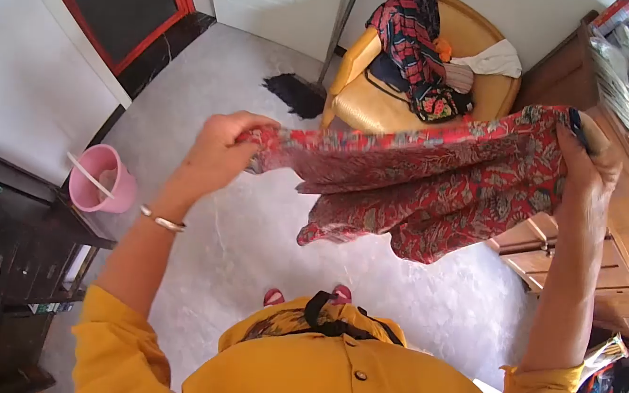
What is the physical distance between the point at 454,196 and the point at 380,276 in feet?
3.478

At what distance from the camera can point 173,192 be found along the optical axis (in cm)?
27.8

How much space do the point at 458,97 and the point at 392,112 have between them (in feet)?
0.950

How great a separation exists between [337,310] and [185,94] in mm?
1366

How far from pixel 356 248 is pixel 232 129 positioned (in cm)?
109.5

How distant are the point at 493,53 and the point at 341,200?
2.903ft

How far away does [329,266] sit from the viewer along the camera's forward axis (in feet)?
4.196

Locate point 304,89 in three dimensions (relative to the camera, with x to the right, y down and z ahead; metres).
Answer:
(-0.052, -0.563, 1.459)

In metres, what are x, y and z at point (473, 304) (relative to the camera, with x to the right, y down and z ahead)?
(0.838, 0.545, 1.290)

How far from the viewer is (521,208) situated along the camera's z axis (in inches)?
9.38

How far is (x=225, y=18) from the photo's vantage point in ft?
4.683

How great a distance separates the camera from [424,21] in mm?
896

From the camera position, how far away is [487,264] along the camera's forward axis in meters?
1.322

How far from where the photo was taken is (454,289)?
1.310 metres

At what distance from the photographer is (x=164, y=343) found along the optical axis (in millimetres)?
1030

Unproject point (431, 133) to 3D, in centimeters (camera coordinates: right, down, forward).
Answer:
(10.0, -5.6, 23.4)

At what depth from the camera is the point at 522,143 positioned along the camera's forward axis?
212 mm
